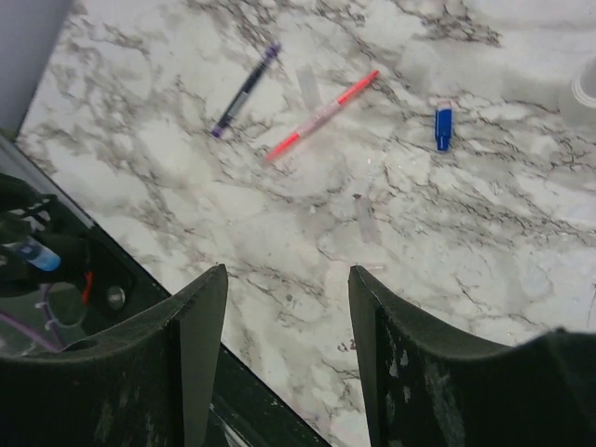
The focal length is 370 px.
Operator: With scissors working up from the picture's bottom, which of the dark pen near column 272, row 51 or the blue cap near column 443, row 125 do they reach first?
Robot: the blue cap
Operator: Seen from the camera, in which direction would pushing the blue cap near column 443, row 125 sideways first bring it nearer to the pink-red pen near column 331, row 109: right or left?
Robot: left
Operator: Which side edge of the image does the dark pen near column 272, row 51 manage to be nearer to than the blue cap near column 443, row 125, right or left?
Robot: left
